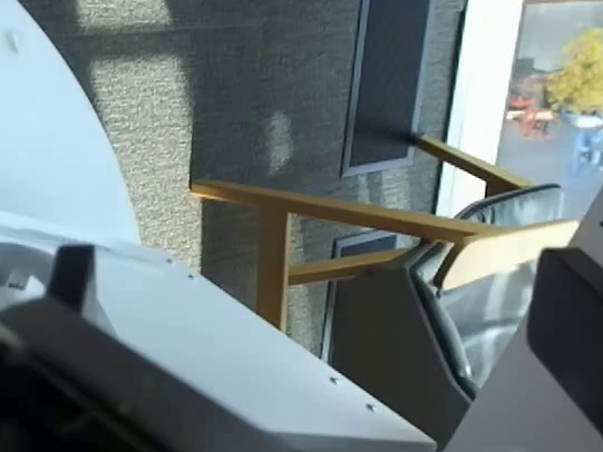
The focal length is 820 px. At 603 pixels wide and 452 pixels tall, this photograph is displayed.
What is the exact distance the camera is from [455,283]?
1.488 m

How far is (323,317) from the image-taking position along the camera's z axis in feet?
6.575

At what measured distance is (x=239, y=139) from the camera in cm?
173.7

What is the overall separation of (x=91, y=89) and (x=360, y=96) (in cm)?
69.3

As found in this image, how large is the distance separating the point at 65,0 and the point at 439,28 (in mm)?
985

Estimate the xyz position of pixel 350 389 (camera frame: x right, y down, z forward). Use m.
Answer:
(0.028, 0.100, 0.527)

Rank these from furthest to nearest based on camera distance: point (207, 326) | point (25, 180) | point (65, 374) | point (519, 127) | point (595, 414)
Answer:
point (519, 127) → point (25, 180) → point (207, 326) → point (595, 414) → point (65, 374)

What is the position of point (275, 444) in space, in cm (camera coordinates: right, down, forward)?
(-0.3, 2.3, 8.9)

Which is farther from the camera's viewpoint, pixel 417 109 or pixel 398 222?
pixel 417 109

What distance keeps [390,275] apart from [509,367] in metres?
1.063

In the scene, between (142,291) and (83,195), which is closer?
(142,291)

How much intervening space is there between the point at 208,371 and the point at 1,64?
314 millimetres

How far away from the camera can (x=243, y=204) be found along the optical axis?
1811mm

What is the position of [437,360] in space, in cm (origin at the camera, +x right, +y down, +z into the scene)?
(21.7, 21.9, 142.9)

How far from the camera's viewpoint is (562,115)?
95.36 inches

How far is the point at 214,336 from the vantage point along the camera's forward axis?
0.508 m

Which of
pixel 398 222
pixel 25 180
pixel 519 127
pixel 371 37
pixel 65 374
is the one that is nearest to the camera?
pixel 65 374

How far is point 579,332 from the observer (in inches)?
6.24

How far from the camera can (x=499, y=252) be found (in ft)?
5.034

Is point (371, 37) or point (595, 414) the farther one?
point (371, 37)

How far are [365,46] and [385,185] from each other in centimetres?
38.0

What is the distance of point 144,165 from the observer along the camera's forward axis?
63.21 inches

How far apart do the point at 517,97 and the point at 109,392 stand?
2.288 meters
